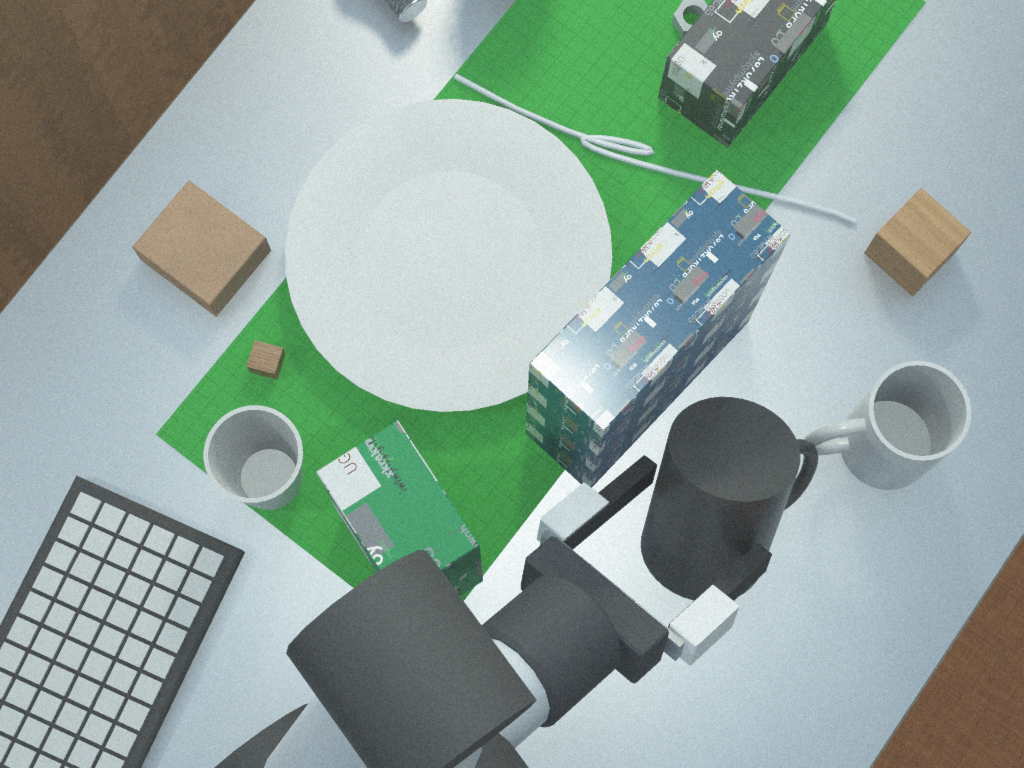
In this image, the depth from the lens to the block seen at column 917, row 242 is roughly 1.28 m.
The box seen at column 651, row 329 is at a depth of 1.10 m.
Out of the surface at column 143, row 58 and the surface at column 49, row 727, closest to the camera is the surface at column 49, row 727.
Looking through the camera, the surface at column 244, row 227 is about 1.30 m away.
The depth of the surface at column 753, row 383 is 1.31 m.
